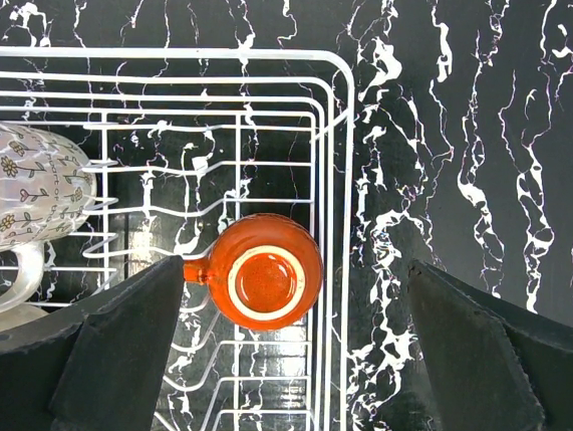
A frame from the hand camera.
<question>The spot at pixel (166,15) nearer to the lens than the spot at pixel (521,384)? Reply YES or NO.</question>
<answer>NO</answer>
<question>What distance is the spot at pixel (28,99) from the camera at? [inches]</question>
<answer>Depth: 13.7 inches.</answer>
<question>From this vantage point, how far off is the spot at pixel (458,75)? [inches]</question>
<answer>That's 13.7 inches.</answer>
<question>How far is the spot at pixel (179,95) from where the picture was taken? [inches]</question>
<answer>13.7 inches, roughly.</answer>
<question>distance camera the spot at pixel (289,416)
[inches]</question>
<answer>About 14.0 inches from the camera.</answer>
